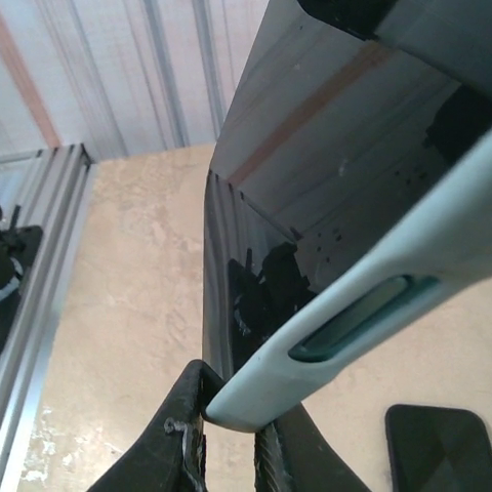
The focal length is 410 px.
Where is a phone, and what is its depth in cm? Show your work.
Pixel: (440, 446)
Endpoints: (388, 447), (490, 447)
Apparent size = 490 − 388 = 102 px
Physical size ≈ 7.4 cm
Depth = focal length × physical size ÷ apparent size = 410 × 7.4 ÷ 102 = 29.7 cm
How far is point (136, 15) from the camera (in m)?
0.582
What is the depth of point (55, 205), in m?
0.603
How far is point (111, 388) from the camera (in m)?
0.386
